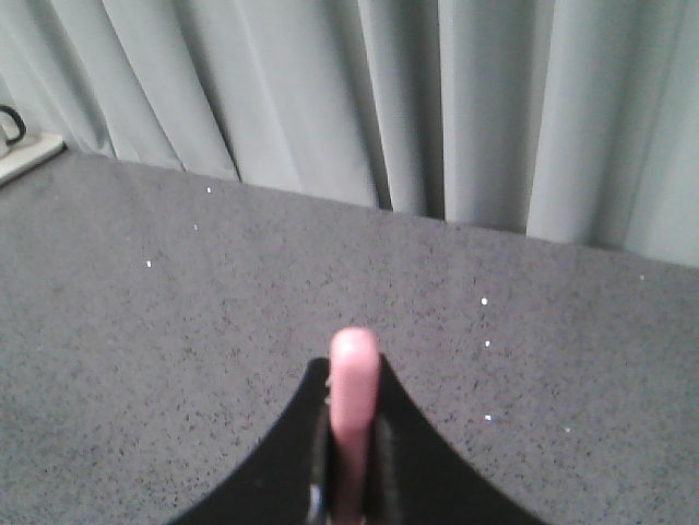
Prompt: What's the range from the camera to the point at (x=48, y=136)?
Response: 86.2cm or so.

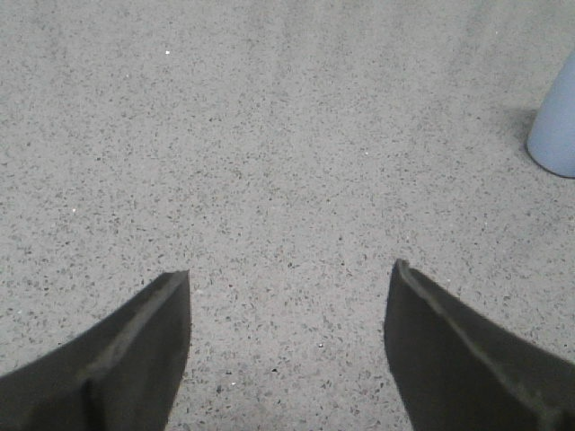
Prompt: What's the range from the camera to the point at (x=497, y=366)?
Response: 7.1cm or so.

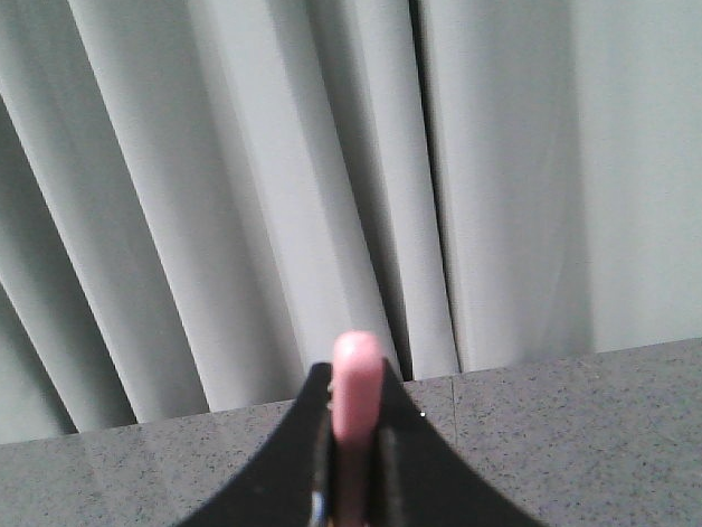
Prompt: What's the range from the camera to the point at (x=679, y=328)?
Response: 46.5cm or so.

